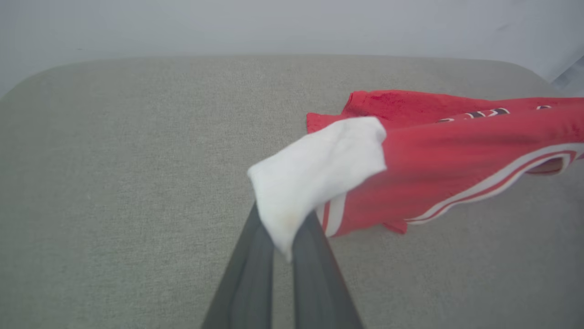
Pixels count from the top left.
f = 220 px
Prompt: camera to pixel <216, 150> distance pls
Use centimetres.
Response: 26.2 centimetres

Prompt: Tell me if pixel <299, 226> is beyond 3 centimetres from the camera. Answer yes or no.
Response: Yes

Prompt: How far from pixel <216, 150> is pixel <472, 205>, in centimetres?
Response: 31.0 centimetres

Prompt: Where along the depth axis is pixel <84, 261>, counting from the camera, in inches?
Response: 7.4 inches

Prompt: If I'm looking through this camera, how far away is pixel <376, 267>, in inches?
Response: 8.4 inches

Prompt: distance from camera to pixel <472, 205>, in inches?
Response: 10.1 inches

